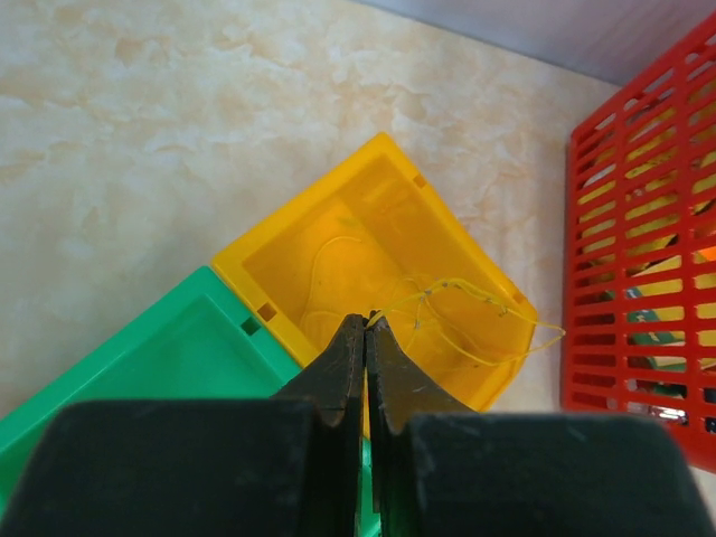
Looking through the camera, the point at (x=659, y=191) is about 28 cm away.
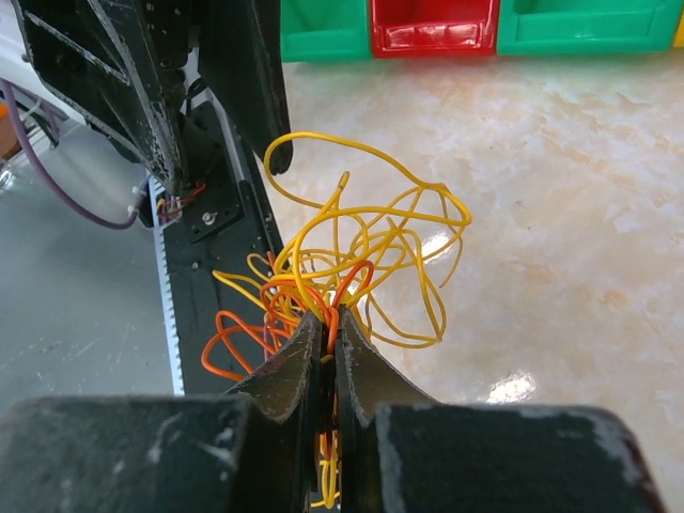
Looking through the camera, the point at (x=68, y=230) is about 56 cm away.
